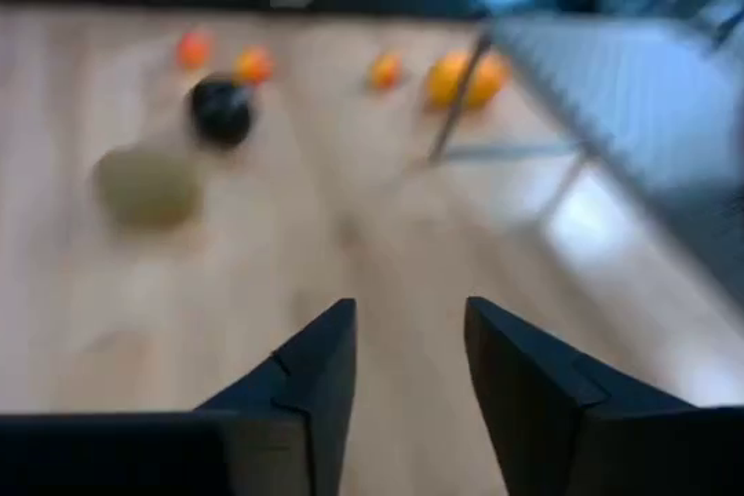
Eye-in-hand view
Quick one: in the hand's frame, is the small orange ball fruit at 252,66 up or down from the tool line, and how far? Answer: 66 millimetres up.
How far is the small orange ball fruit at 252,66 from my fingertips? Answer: 417 millimetres.
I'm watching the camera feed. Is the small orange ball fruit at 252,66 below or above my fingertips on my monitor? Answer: Above.
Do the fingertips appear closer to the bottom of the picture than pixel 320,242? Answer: Yes.
